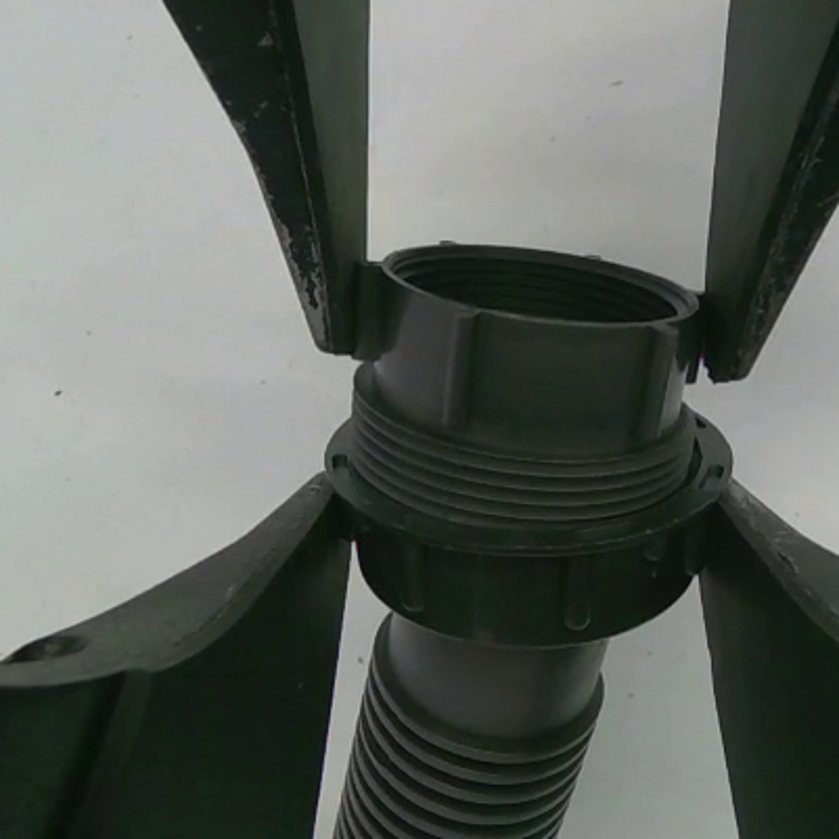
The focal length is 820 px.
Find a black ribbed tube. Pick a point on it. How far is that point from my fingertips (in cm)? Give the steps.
Where the fingertips would meet: pixel (518, 480), depth ≈ 14.9 cm
Black ribbed tube: pixel (473, 733), depth ≈ 13.8 cm
Ahead = object depth − fingertip depth = 13.8 − 14.9 = -1.1 cm
Right of the fingertips ≈ -0.7 cm
Down from the fingertips ≈ 4.2 cm
Total distance = √(ahead² + right² + down²) = √((-1.1)² + (-0.7)² + 4.2²) = 4.4 cm
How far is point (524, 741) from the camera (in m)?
0.139
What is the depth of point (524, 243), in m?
0.325
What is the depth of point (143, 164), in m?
0.424
